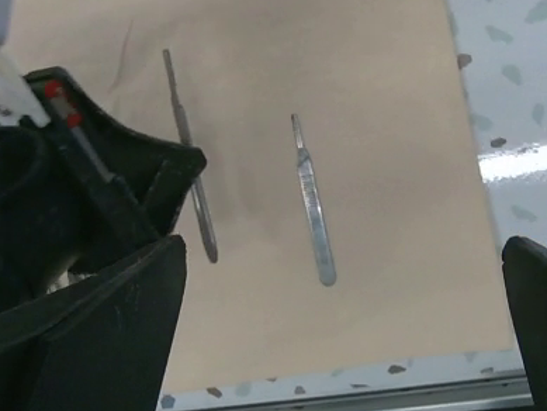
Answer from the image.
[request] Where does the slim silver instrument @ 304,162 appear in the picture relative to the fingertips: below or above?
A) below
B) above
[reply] B
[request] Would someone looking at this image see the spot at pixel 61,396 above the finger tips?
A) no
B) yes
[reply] A
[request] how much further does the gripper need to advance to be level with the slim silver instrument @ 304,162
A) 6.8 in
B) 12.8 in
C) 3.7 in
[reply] A
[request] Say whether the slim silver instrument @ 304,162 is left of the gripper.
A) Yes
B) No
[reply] A
